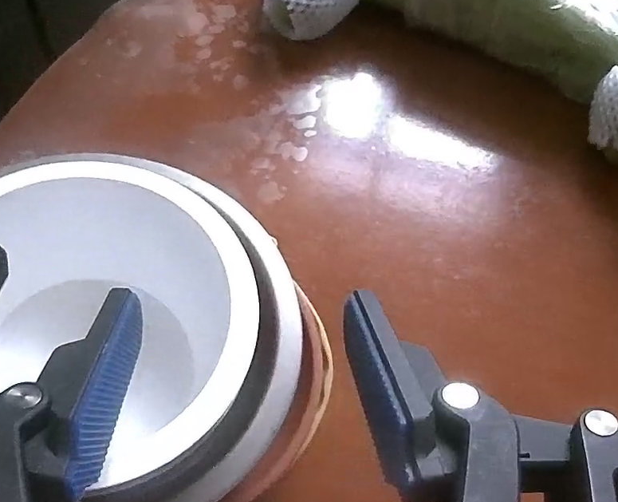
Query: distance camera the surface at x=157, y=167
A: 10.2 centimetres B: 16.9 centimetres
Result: B
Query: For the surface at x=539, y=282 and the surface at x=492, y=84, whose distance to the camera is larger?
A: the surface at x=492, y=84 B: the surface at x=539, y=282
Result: A
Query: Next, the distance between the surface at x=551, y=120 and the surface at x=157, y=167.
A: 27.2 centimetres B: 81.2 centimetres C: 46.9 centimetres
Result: A
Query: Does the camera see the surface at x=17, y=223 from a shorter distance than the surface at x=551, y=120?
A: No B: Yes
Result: B
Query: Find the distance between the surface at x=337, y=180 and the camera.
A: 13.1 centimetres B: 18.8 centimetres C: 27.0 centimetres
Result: C
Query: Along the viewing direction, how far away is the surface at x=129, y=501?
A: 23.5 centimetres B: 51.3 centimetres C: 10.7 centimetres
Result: C
